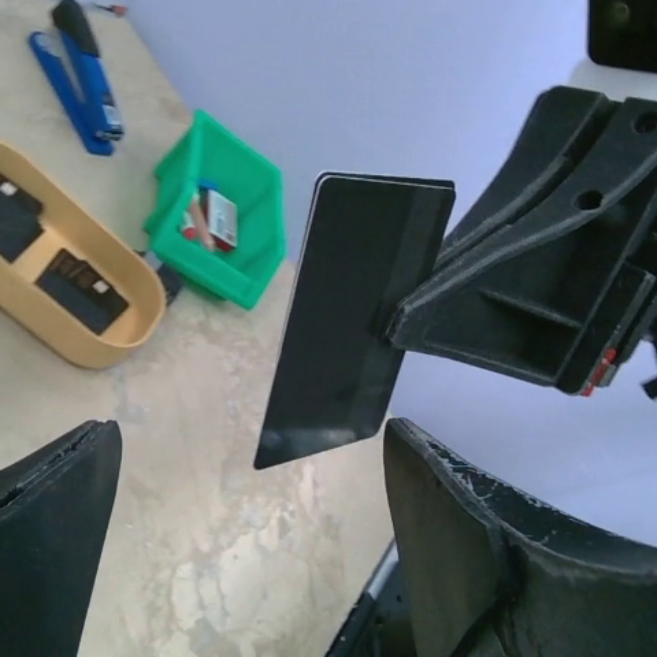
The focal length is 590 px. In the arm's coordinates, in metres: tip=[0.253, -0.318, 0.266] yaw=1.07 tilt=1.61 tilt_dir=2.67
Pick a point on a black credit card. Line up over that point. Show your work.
Black credit card: at (378, 222)
Spot straight below the gripper: left of the image
Gap right in the image ≈ 0.002 m
Gap up in the image ≈ 0.042 m
Image right, in the arm's axes = (cos(yaw), sin(yaw)) = (cos(1.07), sin(1.07)) = (0.480, 0.877)
Image up, in the arm's axes = (-sin(yaw), cos(yaw)) = (-0.877, 0.480)
Move = gap right · image right + gap up · image up = 0.002 · (0.480, 0.877) + 0.042 · (-0.877, 0.480) = (-0.036, 0.022) m
New position = tip + move = (0.253, -0.318) + (-0.036, 0.022) = (0.217, -0.296) m
Distance to move = √((-0.036)² + 0.022²) = 0.042 m
Lined up to begin with (within 0.02 m)? 0.042 ≥ 0.02, so no
